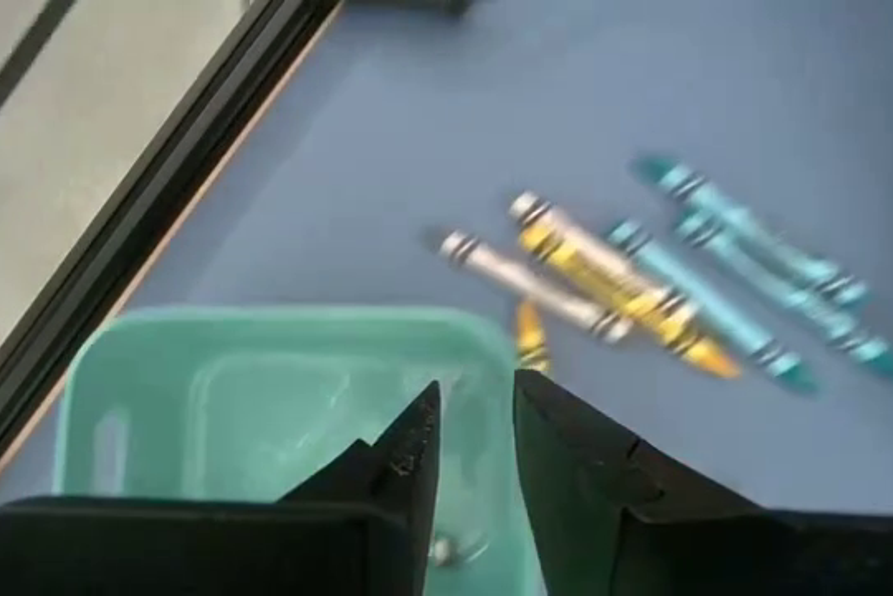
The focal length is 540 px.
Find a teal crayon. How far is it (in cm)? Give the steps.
Location: (723, 317)
Edge pixels: (615, 228), (812, 390)
Apparent span = √((812 - 615)² + (390 - 228)²) = 255 px
True span ≈ 9.0 cm
Distance = focal length × true span / apparent span = 540 × 9.0 / 255 = 19.1 cm
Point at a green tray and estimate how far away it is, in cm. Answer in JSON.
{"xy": [222, 396], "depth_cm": 22.9}
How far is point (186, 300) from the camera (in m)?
0.24
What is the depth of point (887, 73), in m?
0.20
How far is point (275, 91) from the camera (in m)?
0.24
